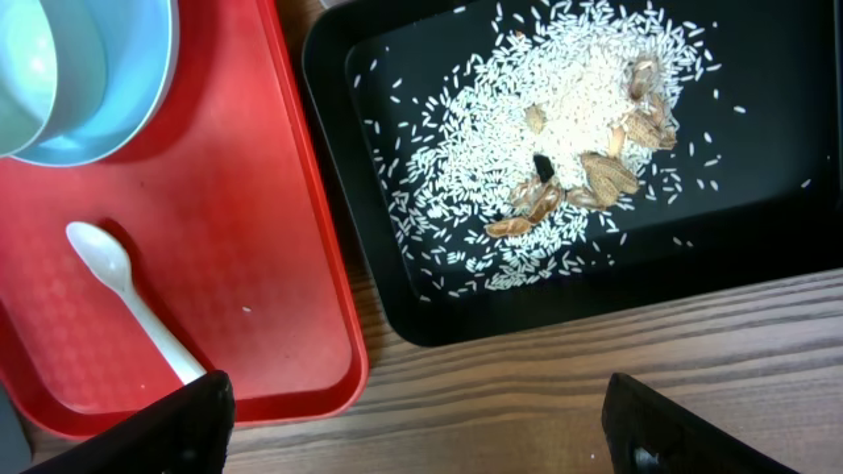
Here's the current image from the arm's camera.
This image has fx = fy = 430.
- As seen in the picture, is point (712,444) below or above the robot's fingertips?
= below
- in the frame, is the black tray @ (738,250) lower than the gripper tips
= no
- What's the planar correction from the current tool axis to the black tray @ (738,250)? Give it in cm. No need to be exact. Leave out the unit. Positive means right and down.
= (18, 4)
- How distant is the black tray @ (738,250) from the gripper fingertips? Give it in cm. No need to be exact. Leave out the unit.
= 24
